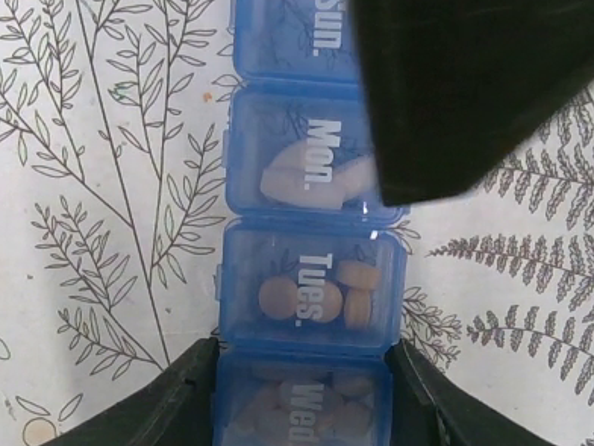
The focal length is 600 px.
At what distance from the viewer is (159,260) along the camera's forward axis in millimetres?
151

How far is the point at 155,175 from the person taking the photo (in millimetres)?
150

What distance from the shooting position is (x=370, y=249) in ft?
0.420

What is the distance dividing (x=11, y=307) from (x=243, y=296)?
66mm

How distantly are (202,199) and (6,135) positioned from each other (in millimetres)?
51

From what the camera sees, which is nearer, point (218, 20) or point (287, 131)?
point (287, 131)

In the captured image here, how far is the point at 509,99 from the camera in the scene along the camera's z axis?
64 mm

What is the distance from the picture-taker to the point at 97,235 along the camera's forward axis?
0.151m

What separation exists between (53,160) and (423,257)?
3.75 inches

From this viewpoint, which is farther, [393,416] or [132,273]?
[132,273]

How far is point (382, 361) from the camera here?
0.128 m

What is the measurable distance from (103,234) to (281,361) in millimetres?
57

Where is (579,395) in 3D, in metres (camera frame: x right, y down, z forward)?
(0.074, 0.045, 0.150)

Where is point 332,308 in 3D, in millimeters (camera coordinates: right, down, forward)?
(8, 19, 128)

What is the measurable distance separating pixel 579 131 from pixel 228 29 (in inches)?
3.53

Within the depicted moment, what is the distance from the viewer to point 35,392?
0.500 ft

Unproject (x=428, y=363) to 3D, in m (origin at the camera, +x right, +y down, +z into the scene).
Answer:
(0.027, 0.029, 0.121)

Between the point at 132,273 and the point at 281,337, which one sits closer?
the point at 281,337

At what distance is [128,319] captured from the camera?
0.151 metres

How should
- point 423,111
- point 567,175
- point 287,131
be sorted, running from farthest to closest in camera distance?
point 567,175, point 287,131, point 423,111

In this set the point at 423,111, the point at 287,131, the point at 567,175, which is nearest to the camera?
the point at 423,111

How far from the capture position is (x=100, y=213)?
0.151m
